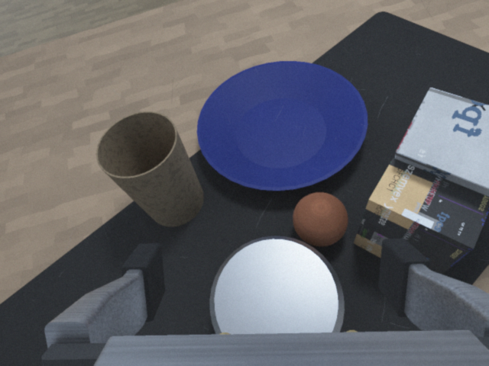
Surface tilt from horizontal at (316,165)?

32°

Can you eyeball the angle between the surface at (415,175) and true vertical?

90°

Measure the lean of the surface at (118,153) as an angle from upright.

2°

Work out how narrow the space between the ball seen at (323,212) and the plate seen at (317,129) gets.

9 mm

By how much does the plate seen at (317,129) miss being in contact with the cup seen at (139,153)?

14 mm

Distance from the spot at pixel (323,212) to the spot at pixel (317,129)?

109 mm

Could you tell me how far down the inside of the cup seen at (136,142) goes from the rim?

78 mm

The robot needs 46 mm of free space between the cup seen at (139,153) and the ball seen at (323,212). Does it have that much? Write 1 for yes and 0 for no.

1

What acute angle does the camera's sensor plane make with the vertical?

58°

